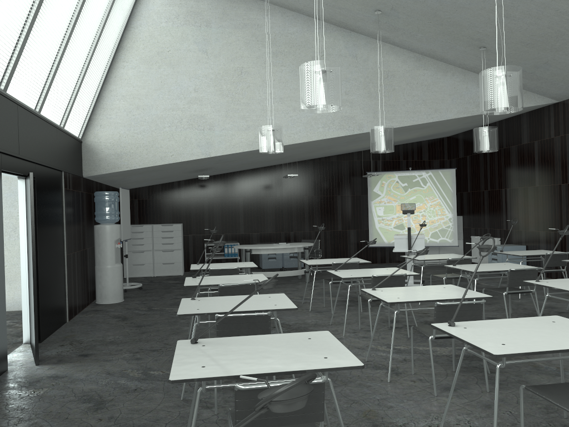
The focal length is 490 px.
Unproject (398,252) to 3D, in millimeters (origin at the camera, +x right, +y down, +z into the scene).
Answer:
(2914, 1005, 12637)

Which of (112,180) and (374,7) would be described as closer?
(374,7)

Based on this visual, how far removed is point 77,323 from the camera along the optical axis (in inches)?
251

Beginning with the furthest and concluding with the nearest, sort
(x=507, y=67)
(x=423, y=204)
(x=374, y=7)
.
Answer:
(x=423, y=204) → (x=374, y=7) → (x=507, y=67)

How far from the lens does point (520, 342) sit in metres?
2.64

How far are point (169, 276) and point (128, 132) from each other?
14.3 ft

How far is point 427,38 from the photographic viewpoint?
7906mm

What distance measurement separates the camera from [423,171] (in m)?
11.5

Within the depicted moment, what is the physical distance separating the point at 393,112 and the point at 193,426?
7.02m

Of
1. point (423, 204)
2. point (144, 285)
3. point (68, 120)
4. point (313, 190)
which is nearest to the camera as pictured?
point (68, 120)

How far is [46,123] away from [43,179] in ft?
2.25

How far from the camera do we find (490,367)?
4.26 metres

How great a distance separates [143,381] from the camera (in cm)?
412

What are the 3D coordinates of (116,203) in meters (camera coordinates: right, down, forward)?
(-2.69, -0.16, 7.90)

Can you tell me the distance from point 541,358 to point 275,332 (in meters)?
3.41

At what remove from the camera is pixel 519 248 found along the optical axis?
32.4 ft

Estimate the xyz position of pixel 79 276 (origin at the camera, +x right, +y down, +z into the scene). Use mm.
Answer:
(-2972, 907, 7151)

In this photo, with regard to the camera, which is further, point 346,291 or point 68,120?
point 346,291

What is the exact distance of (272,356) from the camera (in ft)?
8.23

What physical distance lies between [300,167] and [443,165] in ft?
12.5

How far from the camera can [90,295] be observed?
307 inches

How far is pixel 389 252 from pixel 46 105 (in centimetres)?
902

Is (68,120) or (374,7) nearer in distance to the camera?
(68,120)
